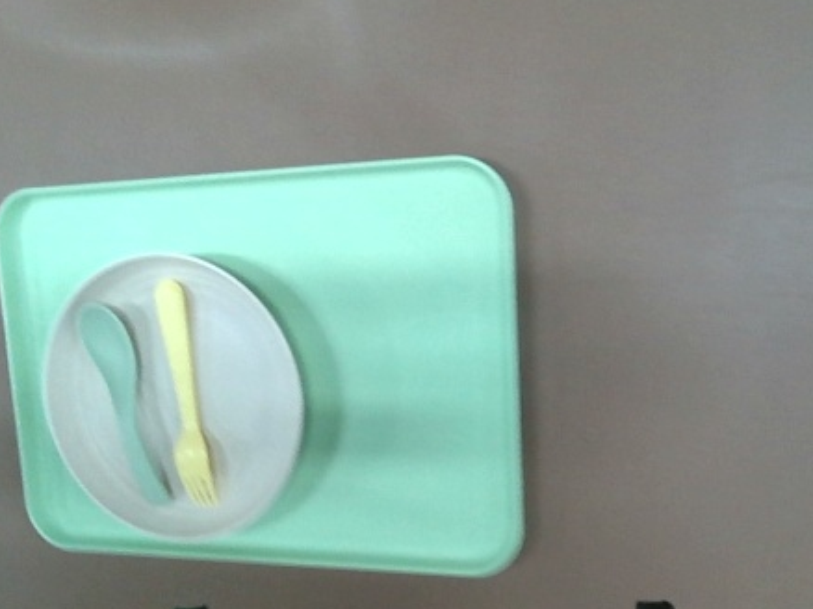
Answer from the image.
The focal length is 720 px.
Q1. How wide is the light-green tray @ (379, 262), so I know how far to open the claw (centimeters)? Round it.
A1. 27

